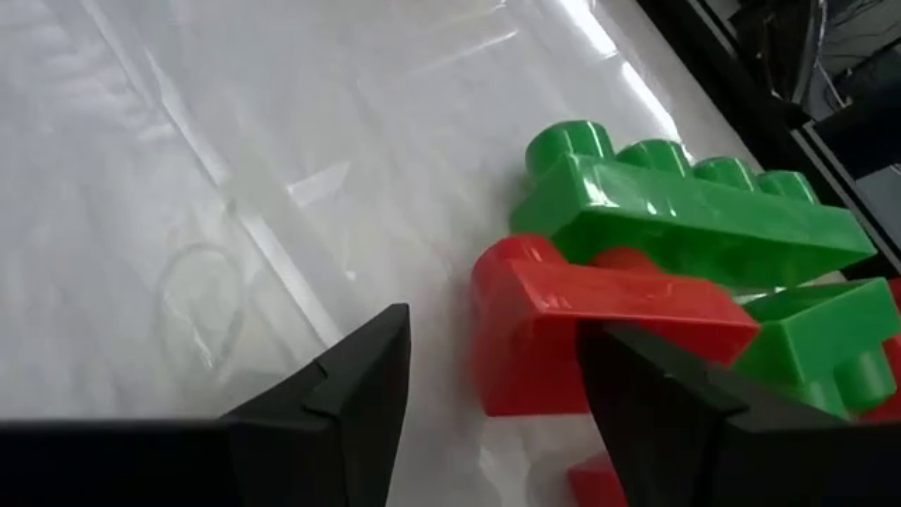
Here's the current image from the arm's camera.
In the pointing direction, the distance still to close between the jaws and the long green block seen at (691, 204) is 3.6 cm.
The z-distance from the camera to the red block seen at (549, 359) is 10.4 cm.
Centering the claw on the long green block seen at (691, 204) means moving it 6.1 cm right and 2.2 cm up.
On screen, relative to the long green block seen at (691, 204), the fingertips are lower.
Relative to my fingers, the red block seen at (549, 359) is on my right.
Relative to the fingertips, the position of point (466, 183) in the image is higher.
